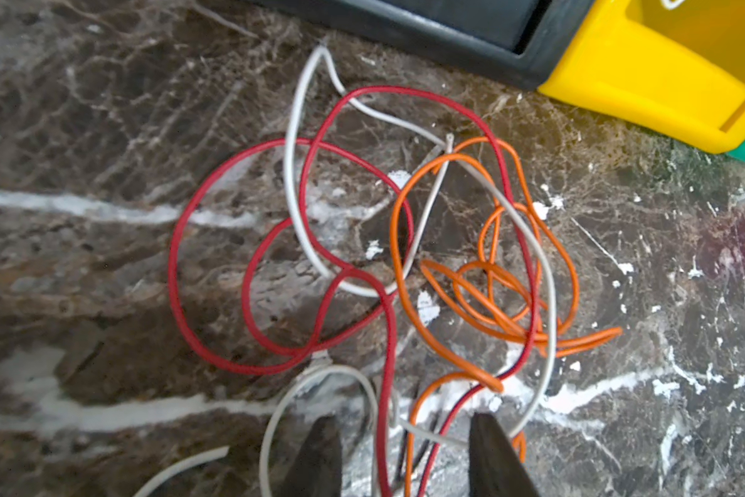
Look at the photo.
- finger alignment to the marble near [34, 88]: left: 83 mm, up: 67 mm
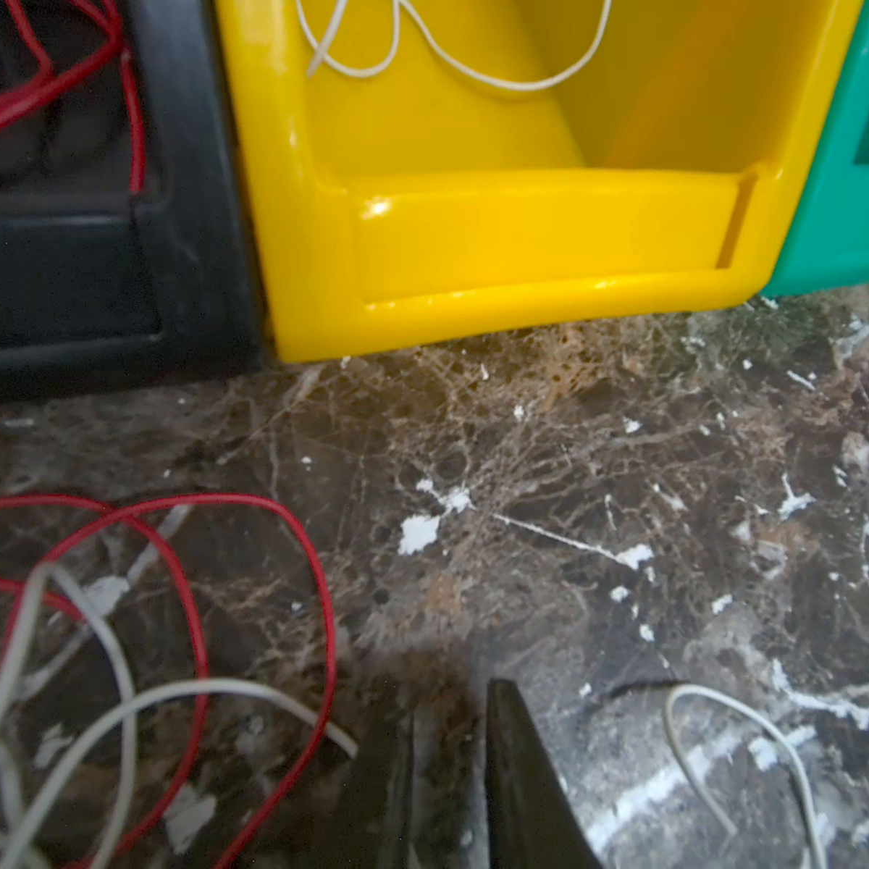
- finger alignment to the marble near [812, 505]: right: 108 mm, up: 5 mm
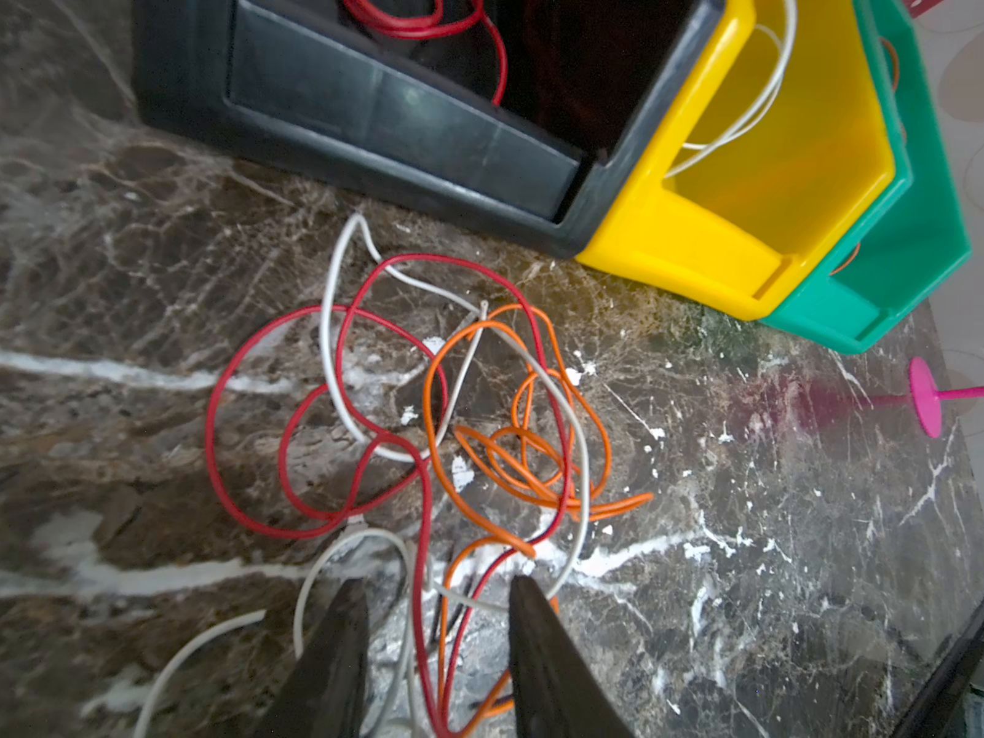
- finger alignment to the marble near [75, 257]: left: 82 mm, up: 67 mm
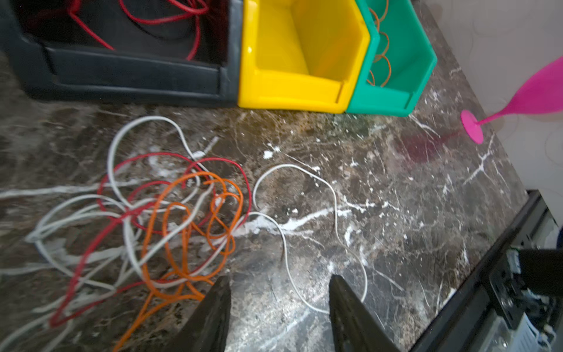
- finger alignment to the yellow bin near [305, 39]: right: 34 mm, up: 119 mm
